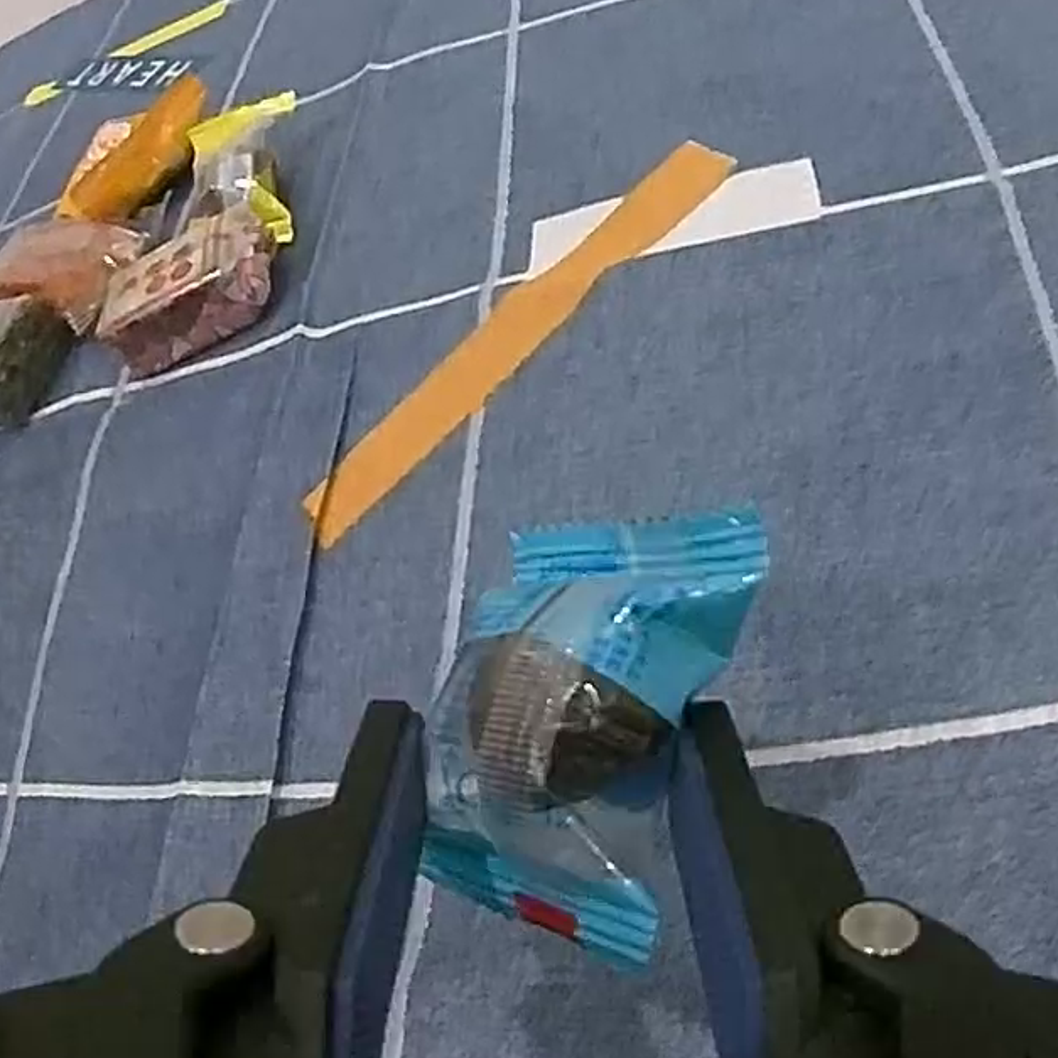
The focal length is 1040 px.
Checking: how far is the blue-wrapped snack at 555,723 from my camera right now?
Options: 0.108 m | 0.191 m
0.108 m
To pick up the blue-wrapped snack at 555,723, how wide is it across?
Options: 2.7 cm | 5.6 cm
2.7 cm
